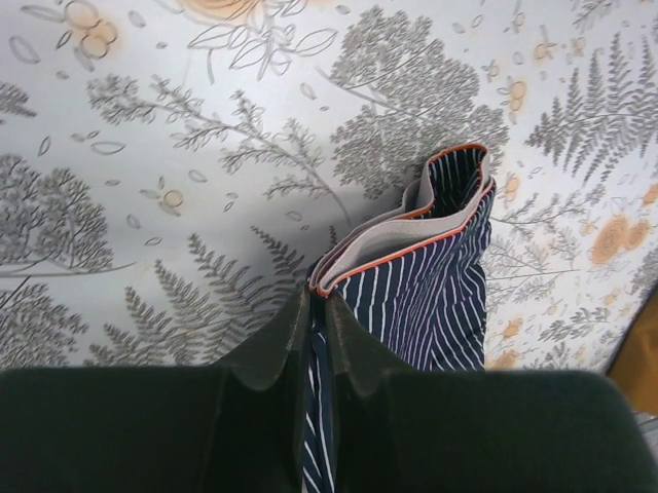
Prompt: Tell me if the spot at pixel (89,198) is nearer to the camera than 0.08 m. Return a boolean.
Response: false

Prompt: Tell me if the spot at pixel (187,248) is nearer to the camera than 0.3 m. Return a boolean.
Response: true

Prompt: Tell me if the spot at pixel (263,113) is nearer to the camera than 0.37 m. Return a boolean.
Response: true

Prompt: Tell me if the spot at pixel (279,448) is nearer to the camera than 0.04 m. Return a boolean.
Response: false

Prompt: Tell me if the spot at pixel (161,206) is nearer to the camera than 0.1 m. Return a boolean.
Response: false

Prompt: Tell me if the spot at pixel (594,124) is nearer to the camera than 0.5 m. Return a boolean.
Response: true

